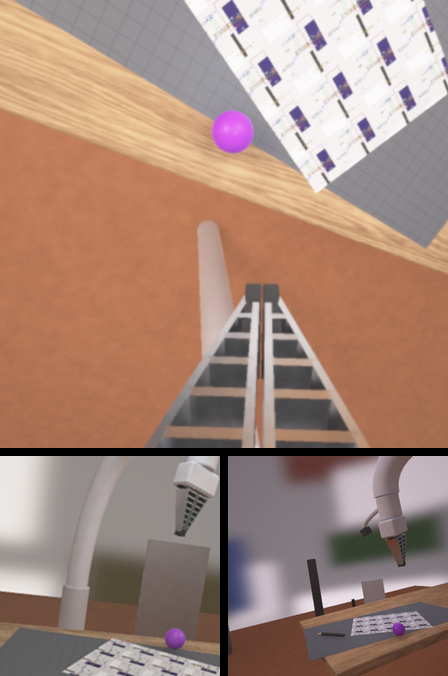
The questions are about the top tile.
Prompt: Length of the straight line joining the spot at pixel (368, 414) and the ball @ (233, 132)?
Response: Approximately 7.7 ft.

Prompt: does the ball @ (233, 132) exceed 0.6 ft in distance from the camera
Yes or no?
Response: Yes.

Prompt: how much further back is the spot at pixel (79, 343) compared to the spot at pixel (441, 165)
Response: Approximately 3.8 ft.

Prompt: Guess how far the spot at pixel (356, 237) is from the lens.
Response: Approximately 1.4 ft.

Prompt: Can you tell how far the spot at pixel (368, 414) is from the camera?
Response: Approximately 6.5 ft.

